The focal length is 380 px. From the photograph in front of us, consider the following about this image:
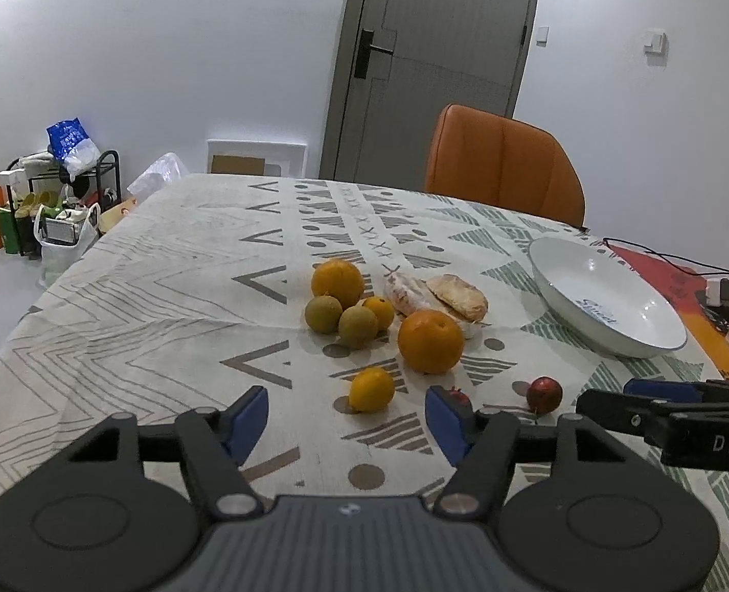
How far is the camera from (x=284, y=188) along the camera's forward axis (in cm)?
50.7

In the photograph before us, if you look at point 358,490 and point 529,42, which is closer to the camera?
point 358,490

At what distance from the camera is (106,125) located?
1397mm

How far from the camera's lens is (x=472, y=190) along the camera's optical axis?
0.826 metres

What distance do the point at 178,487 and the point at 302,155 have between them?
5.543 feet

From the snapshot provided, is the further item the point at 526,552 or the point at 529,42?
the point at 529,42

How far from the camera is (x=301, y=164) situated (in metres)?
1.675

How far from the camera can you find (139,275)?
0.897 ft

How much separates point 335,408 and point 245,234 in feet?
0.743

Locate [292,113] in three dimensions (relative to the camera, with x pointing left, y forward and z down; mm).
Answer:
(319, 1557, -827)

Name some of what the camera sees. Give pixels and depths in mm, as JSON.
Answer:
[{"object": "white empty bowl", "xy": [602, 298], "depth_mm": 393}, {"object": "rack", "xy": [116, 175], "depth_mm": 1510}, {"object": "orange chair", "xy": [503, 164], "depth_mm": 870}]

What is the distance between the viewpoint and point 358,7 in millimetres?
1319

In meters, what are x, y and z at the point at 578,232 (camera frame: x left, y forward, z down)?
(-0.392, 0.610, -0.118)

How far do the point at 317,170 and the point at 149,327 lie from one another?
1609 millimetres

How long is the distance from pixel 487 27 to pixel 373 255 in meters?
1.738

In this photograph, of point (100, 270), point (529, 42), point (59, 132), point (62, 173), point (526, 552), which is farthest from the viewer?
point (529, 42)

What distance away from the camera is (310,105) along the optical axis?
1552 mm

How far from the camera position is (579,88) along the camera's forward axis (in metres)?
1.181
